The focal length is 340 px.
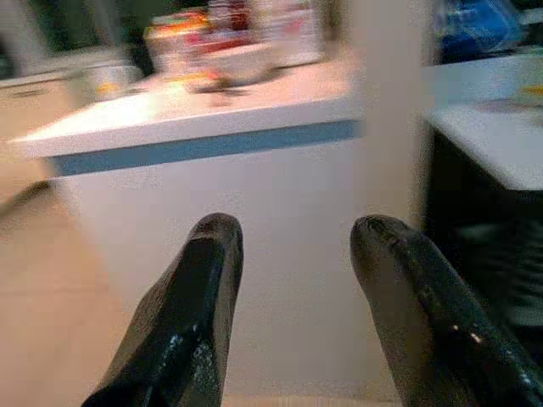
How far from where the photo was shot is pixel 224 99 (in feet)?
1.924

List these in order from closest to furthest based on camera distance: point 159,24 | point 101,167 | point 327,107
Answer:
point 327,107, point 101,167, point 159,24

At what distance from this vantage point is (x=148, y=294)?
69mm

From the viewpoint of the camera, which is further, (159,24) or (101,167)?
(159,24)

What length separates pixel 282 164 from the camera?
21.78 inches

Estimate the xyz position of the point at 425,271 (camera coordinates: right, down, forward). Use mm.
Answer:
(31, 14, 67)

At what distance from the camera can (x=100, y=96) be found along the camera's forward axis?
2.634 ft

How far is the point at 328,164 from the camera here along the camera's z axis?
21.46 inches

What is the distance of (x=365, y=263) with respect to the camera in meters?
0.095

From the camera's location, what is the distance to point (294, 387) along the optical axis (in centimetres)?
89.1

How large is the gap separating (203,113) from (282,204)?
19.9 centimetres

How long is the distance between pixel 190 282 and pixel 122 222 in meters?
0.642

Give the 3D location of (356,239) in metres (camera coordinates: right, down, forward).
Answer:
(0.026, 0.012, 0.102)

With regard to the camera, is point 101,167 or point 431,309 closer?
point 431,309

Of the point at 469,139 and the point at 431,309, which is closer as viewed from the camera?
the point at 431,309

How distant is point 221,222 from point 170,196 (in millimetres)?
544

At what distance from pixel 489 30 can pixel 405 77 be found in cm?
76.8

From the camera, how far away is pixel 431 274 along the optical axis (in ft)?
0.217

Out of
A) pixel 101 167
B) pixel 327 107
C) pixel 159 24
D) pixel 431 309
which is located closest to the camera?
pixel 431 309

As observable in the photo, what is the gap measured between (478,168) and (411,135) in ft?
0.351

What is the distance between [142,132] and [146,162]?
0.061m

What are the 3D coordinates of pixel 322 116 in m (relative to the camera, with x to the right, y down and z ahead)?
(0.077, -0.121, 0.493)

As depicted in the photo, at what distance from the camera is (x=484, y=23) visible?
3.228ft
